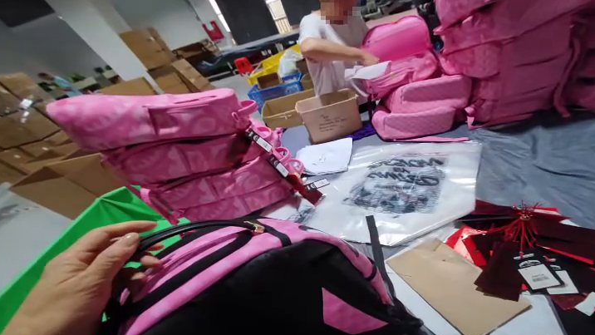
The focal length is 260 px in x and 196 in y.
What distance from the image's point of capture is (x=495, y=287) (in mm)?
455

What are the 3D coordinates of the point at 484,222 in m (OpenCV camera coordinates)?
(0.504, 0.193, 0.618)

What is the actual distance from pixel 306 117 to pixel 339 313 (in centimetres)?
115.1

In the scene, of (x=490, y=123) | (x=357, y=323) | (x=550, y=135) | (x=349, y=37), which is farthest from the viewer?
(x=349, y=37)

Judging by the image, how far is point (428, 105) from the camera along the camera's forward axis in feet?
3.661

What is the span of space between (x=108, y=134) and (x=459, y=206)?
1.004 meters

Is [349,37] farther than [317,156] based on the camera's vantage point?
Yes

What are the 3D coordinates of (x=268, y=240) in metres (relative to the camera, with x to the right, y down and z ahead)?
(-0.031, 0.104, 0.269)

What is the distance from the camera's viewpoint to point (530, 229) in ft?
1.681

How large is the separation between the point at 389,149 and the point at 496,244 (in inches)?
27.50

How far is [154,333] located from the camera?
0.208m

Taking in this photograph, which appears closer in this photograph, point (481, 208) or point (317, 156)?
point (481, 208)

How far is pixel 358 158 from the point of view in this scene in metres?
1.127

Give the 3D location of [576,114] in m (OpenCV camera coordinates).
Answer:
(1.092, -0.276, 0.959)

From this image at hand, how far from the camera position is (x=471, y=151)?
0.918 meters

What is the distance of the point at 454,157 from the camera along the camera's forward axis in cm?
89.5

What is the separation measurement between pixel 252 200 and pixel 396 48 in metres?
1.043

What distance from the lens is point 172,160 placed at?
0.874 metres

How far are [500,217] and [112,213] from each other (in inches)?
115.51

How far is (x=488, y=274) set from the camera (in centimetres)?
47.2

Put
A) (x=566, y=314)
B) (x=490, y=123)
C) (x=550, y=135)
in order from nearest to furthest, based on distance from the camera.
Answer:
(x=566, y=314) < (x=550, y=135) < (x=490, y=123)

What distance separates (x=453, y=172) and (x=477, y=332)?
2.078 feet

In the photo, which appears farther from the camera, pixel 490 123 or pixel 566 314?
pixel 490 123
